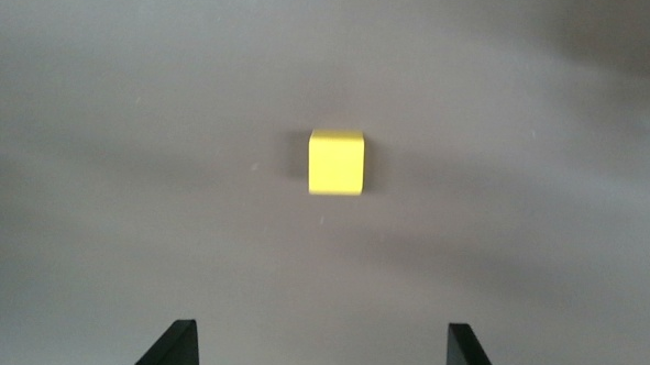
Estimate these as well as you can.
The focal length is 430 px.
Vertical misalignment, gripper frame, to the yellow block at (335, 152): how much and which way?
(a) 5.8 centimeters down
(b) 5.8 centimeters up
Answer:
(b)
Give me the range from the camera to the yellow block at (335, 152).
(a) 38.1 centimeters
(b) 23.9 centimeters
Answer:
(a)
